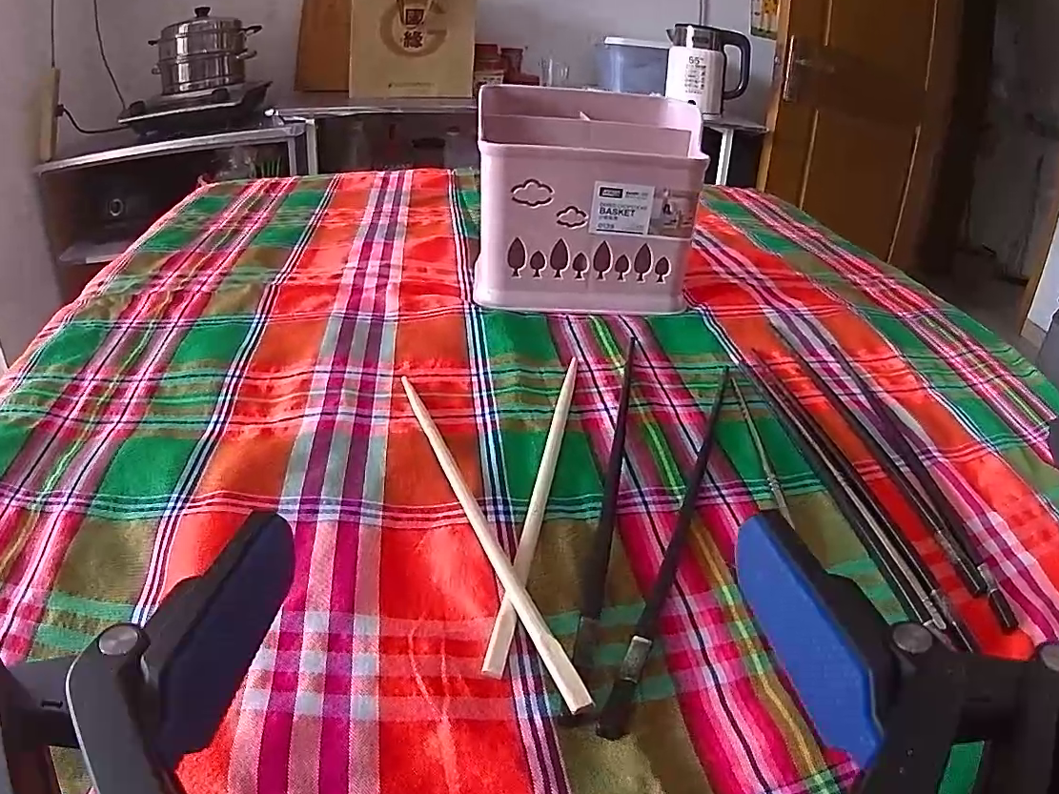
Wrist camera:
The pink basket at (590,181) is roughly 14.0 cm across.
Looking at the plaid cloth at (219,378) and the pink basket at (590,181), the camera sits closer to the plaid cloth.
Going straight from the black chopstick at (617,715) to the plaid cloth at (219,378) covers 25.9 cm.
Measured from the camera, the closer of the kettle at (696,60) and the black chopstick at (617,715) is the black chopstick.
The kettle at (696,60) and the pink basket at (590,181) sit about 113.7 cm from each other.
